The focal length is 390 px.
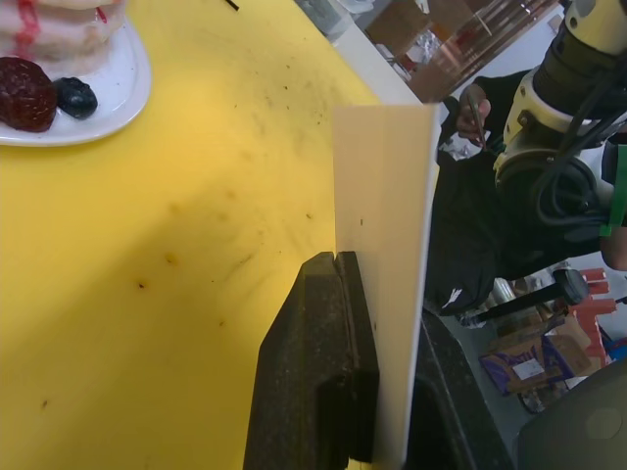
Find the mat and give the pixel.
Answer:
(388,264)

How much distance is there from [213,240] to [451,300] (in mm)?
821

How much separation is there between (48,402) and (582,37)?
0.290 meters

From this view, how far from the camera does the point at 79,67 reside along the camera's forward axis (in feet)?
0.429

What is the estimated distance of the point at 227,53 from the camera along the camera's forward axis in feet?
0.783

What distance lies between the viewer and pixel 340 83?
347mm

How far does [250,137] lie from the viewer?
0.208 m

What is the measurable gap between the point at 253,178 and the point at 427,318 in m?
0.140

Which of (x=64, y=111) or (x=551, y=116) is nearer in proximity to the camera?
(x=64, y=111)

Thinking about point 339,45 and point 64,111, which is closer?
point 64,111

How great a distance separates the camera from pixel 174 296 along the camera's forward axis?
12.6cm

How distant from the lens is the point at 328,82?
0.326 meters

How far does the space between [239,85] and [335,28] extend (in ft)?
0.757

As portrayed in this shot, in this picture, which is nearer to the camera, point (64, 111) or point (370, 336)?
point (370, 336)

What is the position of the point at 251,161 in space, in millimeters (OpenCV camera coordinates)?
(-32, -38, 198)

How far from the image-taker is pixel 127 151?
5.76 inches

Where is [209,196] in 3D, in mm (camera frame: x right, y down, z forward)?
(-44, -17, 163)

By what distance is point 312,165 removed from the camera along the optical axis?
0.240 m
